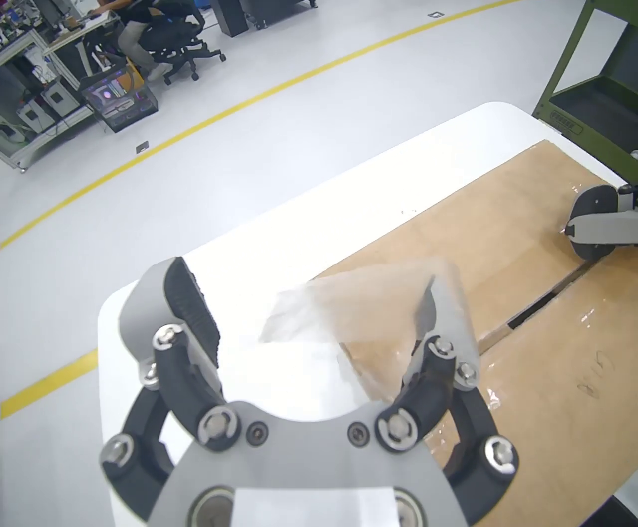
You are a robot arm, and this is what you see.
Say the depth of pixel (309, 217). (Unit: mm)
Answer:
469
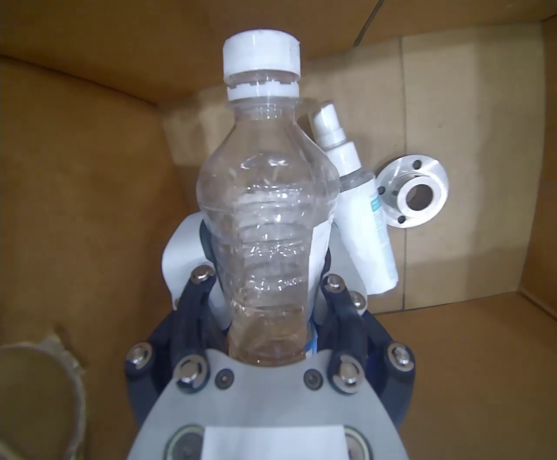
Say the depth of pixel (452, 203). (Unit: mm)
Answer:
160
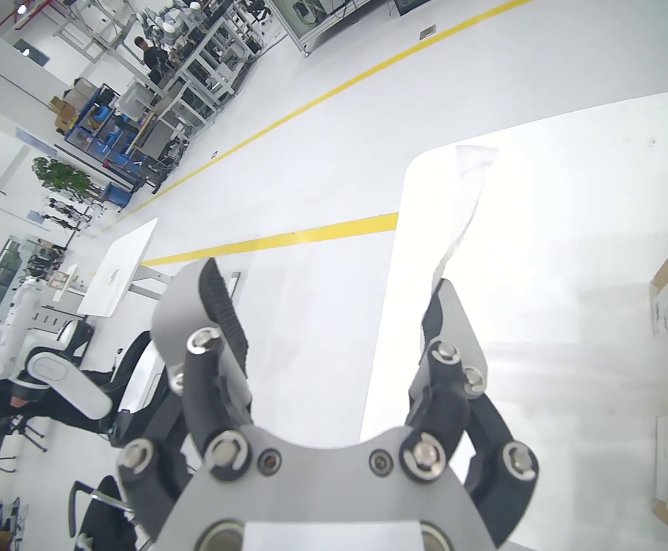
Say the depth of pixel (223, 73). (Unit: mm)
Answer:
3946
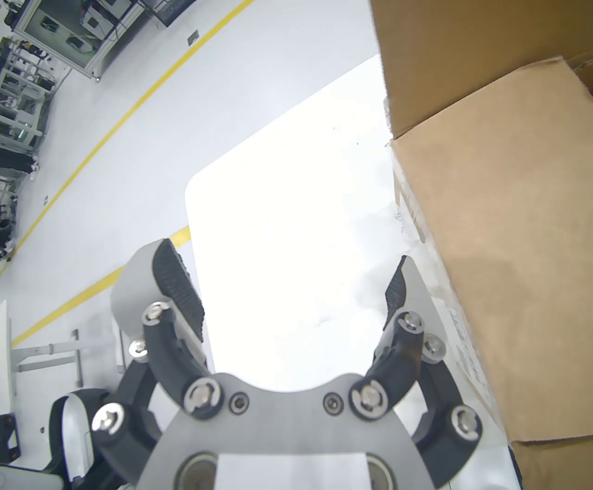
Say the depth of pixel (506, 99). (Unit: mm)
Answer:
148
